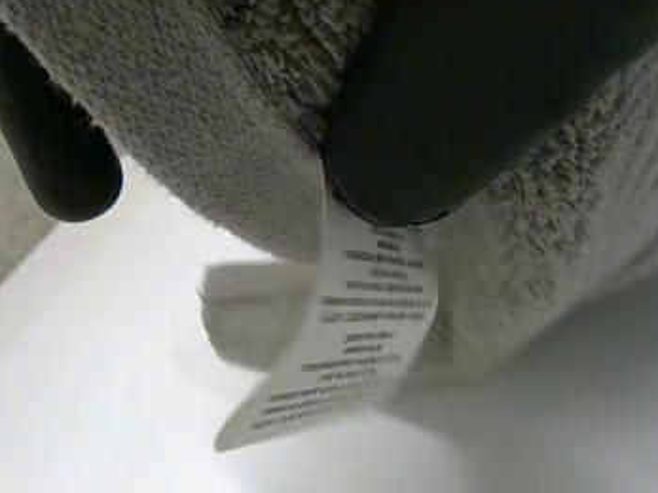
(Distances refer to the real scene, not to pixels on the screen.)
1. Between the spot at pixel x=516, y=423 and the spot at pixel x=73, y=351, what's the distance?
38.0 cm.
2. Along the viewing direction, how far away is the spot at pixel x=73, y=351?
56.2 cm.
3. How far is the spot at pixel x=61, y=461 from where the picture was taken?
47.0 cm.
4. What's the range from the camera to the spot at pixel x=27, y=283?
70.1 cm.
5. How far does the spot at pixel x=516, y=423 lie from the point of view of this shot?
29.1 cm.
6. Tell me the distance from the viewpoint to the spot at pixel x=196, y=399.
43.2 cm.
